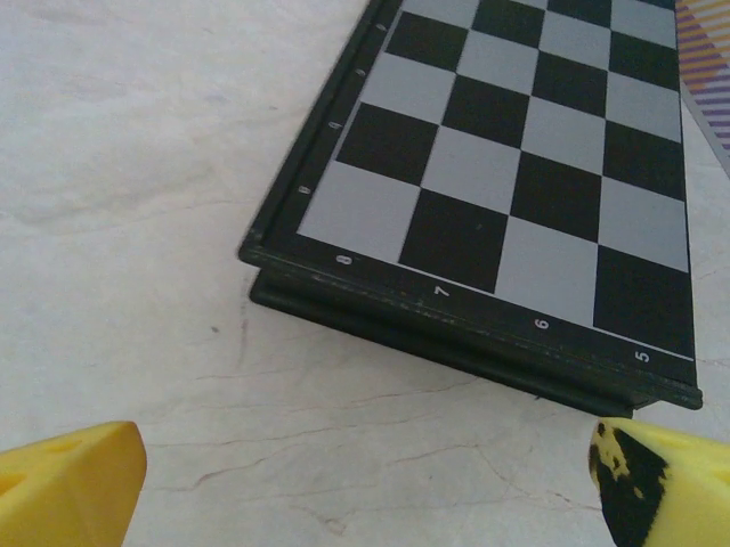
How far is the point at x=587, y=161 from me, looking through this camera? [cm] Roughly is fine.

21 centimeters

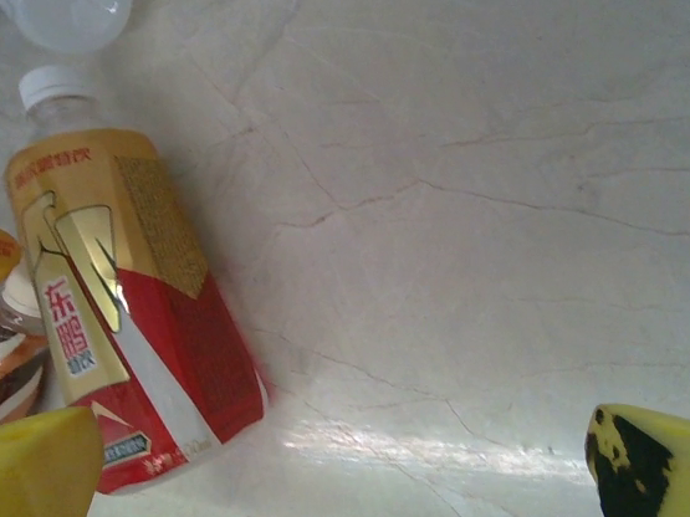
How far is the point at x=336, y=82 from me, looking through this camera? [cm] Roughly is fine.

20 centimeters

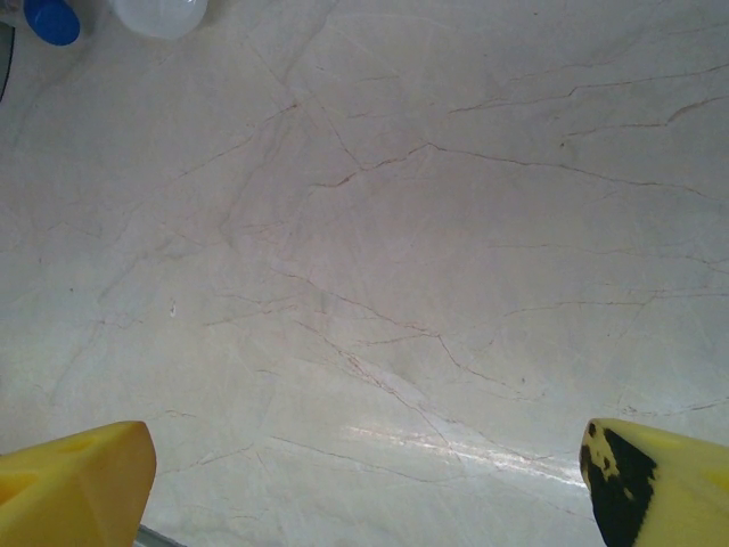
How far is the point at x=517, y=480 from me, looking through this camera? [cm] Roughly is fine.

19 centimeters

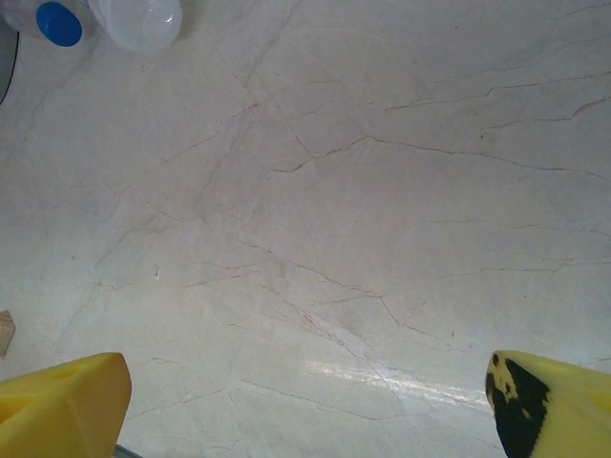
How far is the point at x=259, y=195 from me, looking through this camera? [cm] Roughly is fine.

24 centimeters

